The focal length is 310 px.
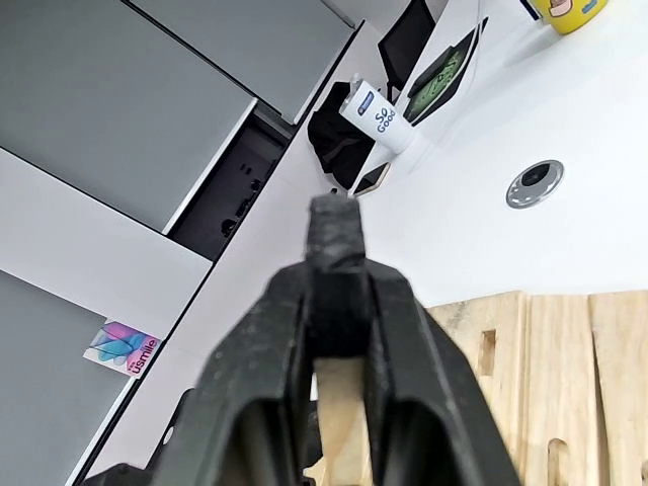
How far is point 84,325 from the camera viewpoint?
1555mm

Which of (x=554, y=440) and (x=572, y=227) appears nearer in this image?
(x=554, y=440)

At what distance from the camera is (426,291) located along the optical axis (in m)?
0.37

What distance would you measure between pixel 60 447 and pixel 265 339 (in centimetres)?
212.9

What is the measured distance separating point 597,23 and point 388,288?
515 millimetres

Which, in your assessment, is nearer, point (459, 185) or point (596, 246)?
point (596, 246)

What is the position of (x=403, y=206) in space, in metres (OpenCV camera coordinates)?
(0.132, -0.092, 0.551)

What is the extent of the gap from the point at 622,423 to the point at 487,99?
50.4cm

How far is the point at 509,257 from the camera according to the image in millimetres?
290

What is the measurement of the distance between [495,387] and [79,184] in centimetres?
210.7

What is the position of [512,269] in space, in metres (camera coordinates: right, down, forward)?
(0.166, 0.011, 0.280)

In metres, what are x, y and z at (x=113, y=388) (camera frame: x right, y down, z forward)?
(-1.108, 0.672, 1.583)

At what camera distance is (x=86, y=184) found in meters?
1.67

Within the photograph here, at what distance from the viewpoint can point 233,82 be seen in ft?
6.58

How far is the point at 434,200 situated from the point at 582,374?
328mm

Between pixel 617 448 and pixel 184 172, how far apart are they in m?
2.08

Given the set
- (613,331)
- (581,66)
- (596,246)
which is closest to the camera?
(613,331)

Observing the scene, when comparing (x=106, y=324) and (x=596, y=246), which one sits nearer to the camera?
(x=596, y=246)

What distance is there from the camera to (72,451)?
1502mm

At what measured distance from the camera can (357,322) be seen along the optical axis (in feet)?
0.23

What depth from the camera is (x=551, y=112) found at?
0.35m

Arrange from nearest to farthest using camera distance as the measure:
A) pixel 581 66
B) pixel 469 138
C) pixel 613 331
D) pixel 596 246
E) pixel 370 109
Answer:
pixel 613 331
pixel 596 246
pixel 581 66
pixel 469 138
pixel 370 109

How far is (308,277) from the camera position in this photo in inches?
2.72
